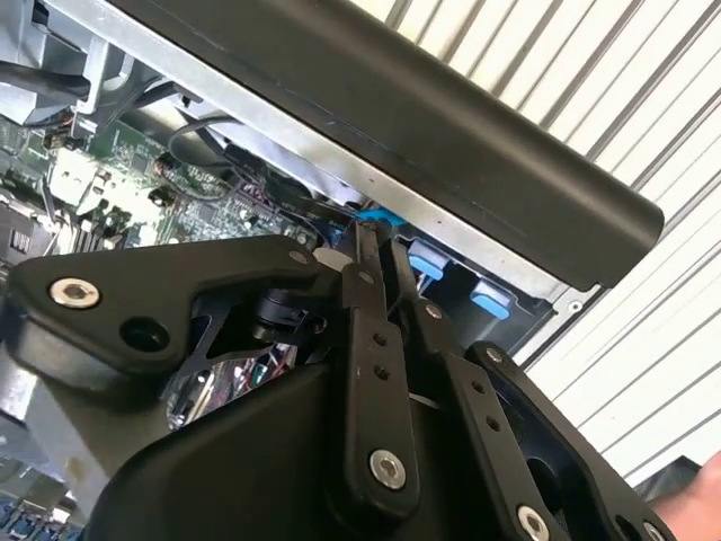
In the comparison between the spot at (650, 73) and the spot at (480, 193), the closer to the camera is the spot at (480, 193).
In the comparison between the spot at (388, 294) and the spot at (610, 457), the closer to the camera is the spot at (388, 294).
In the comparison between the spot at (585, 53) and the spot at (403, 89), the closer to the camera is the spot at (403, 89).
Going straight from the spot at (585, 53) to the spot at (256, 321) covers 10.5 inches.
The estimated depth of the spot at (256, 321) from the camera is 4.2 inches.
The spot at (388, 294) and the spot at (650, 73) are 9.7 inches apart.
